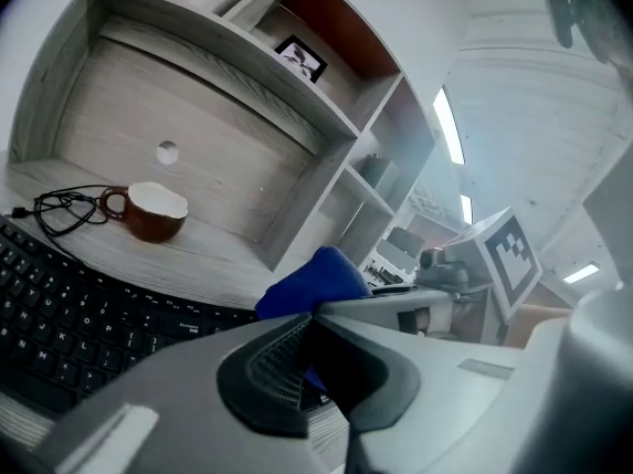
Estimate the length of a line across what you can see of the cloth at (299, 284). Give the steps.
Physical size ≈ 8.8 cm
Edges: (265, 293), (357, 269)
Size in the image = √((357 − 265)² + (293 − 269)²) = 95 px
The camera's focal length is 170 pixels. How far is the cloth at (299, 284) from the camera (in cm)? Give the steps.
Distance = focal length × physical size / size in the image = 170 × 8.8 / 95 = 15.7 cm
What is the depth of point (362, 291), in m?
0.13
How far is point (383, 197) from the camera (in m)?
0.47
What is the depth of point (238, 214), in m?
0.40
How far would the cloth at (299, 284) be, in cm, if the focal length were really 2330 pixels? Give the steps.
Distance = focal length × physical size / size in the image = 2330 × 8.8 / 95 = 215.8 cm
